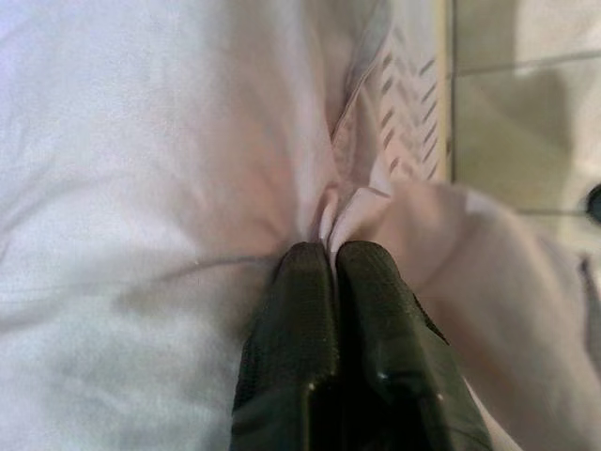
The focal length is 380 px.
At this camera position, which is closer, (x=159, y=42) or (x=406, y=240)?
(x=159, y=42)

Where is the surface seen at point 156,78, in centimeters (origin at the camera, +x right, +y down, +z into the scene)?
(-3.4, -3.4, 8.8)

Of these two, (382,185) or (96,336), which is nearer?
(96,336)

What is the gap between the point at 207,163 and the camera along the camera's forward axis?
8.9 cm

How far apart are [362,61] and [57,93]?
9.0cm

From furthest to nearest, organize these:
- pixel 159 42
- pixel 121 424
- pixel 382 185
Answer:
pixel 382 185, pixel 159 42, pixel 121 424

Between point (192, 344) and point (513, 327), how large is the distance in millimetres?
83

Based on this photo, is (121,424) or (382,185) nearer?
(121,424)

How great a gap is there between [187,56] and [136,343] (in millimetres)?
64

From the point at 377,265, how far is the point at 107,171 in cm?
6.4

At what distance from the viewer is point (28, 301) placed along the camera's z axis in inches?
3.15

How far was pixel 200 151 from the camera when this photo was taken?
89 mm

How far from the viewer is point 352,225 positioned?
3.86 inches

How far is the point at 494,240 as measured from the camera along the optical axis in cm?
11.2

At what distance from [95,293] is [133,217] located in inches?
0.69

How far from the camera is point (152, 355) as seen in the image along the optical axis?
74mm

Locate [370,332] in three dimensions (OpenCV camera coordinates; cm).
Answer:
(1.1, 1.7, 6.1)

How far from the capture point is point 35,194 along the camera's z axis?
0.296 ft

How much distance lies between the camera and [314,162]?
0.330 ft

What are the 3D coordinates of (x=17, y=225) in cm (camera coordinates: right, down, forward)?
(-6.7, 0.0, 8.8)

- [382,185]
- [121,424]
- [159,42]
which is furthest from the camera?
[382,185]

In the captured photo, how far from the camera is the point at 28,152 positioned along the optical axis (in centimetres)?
9.3

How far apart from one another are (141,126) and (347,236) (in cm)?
5.6
